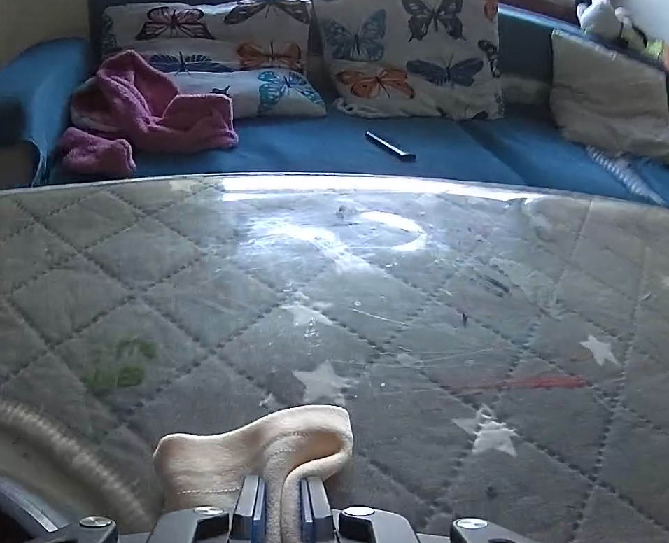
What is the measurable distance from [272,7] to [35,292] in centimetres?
138.0

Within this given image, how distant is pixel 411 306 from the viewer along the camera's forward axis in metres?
0.251

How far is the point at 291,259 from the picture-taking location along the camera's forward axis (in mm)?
269

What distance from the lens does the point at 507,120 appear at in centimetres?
160.8

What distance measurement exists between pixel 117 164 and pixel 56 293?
31.76 inches

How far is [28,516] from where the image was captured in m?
0.139

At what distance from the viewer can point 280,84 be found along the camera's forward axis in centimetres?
133.0

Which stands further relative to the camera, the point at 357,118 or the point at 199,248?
the point at 357,118

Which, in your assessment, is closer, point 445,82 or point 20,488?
point 20,488

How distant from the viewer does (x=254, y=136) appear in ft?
3.975

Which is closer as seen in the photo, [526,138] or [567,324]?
[567,324]

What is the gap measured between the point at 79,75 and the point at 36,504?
1.326 metres

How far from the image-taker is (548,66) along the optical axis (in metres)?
1.672

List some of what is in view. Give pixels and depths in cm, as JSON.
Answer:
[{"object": "blue sofa", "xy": [420, 144], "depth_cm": 129.6}]

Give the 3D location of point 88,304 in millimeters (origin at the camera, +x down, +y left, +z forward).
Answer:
(13, 115, 225)

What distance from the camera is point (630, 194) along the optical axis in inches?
51.49

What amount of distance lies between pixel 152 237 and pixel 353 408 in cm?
15.0

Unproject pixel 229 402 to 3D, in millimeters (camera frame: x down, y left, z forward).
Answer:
(50, 40, 191)
